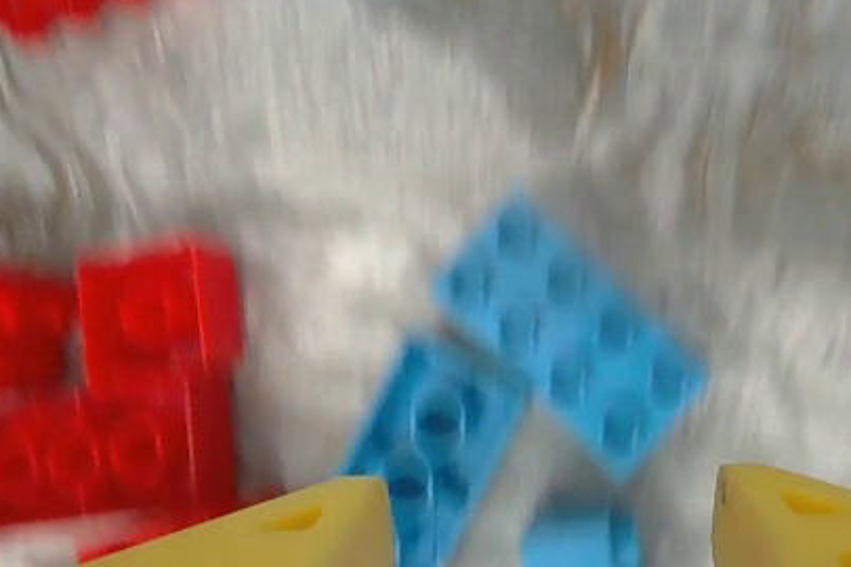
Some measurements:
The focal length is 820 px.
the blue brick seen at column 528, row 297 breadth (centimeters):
3.0
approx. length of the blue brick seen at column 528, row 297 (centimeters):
6.4
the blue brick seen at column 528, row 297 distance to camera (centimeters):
19.3
